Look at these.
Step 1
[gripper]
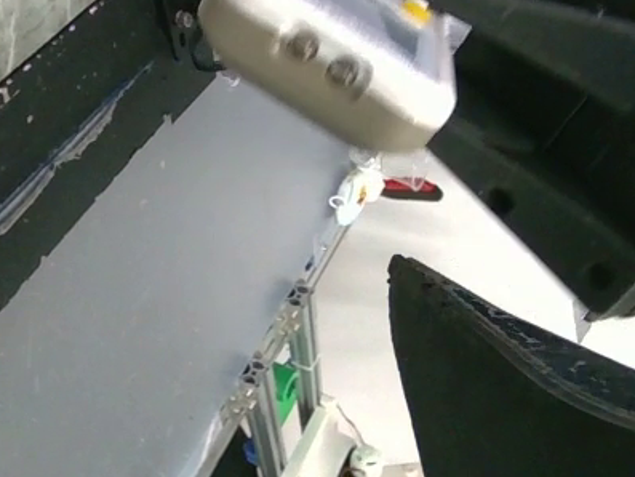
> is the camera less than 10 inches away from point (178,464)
No.
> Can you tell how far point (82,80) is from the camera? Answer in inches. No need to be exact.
16 inches.
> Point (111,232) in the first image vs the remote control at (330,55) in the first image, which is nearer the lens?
The remote control at (330,55) in the first image.
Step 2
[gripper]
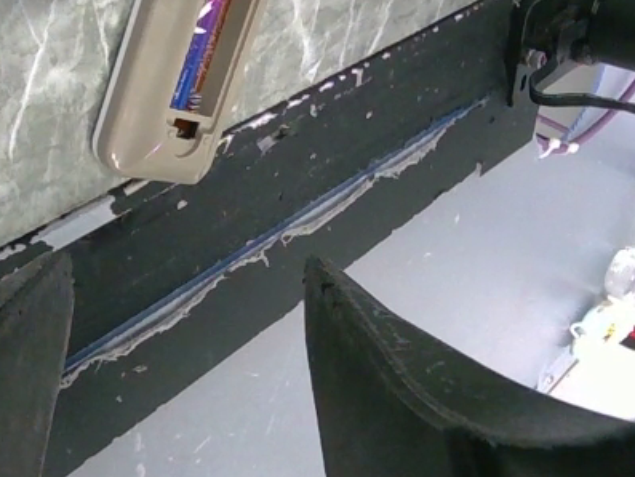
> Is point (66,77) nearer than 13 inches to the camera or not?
Yes.
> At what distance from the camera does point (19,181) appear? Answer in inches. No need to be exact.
8 inches.
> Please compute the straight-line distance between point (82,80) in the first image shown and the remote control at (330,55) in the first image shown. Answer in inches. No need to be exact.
13 inches.
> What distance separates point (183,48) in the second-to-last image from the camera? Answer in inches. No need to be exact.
19 inches.
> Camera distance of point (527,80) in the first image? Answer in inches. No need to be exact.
9 inches.
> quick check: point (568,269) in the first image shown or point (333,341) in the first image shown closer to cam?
Point (568,269) in the first image shown.
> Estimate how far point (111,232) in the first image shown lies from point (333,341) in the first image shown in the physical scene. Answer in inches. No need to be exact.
40 inches.
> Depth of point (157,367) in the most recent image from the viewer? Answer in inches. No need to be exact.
12 inches.
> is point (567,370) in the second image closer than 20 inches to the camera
No.
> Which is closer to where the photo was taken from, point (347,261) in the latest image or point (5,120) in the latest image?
Point (5,120) in the latest image.
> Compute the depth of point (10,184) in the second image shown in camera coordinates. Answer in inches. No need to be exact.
8 inches.
